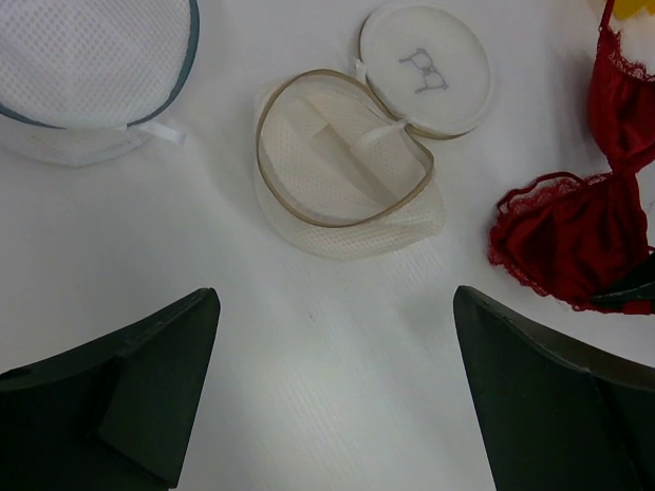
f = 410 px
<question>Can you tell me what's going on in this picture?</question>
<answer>Two dark gripper fingers reach over a white surface holding round mesh laundry bags, one of them with its lid flipped open, and a red lace-trimmed bra.</answer>
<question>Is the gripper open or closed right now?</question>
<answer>The gripper is open, with its two dark fingers spread well apart.</answer>
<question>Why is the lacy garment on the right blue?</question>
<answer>It's red, not blue.</answer>
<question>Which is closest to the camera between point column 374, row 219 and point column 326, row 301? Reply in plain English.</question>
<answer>Looking at point column 374, row 219 and point column 326, row 301, the camera sits closer to point column 374, row 219.</answer>
